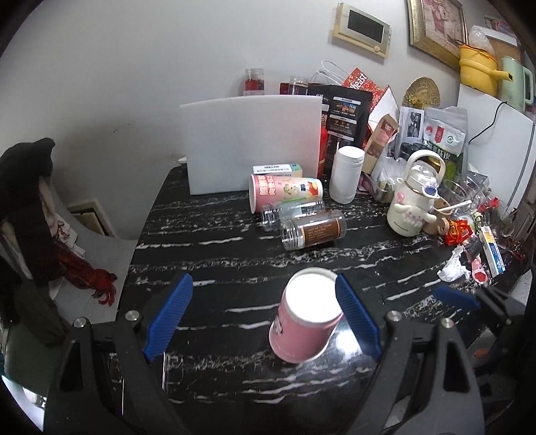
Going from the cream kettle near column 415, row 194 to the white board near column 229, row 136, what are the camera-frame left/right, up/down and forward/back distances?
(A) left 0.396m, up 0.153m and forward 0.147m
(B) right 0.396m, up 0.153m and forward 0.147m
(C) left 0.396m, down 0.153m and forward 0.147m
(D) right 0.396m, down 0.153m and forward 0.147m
(A)
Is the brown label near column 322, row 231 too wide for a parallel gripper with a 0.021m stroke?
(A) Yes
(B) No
(A)
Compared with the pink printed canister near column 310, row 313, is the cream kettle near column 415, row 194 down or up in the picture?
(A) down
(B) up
(B)
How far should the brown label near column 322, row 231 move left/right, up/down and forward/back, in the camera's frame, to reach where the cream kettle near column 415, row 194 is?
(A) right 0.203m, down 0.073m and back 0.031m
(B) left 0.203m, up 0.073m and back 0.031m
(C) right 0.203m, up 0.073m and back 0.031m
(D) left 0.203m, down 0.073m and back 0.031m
(C)
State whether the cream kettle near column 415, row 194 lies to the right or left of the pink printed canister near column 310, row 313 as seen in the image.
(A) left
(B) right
(B)
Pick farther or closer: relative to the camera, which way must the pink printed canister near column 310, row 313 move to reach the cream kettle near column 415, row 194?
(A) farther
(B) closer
(A)
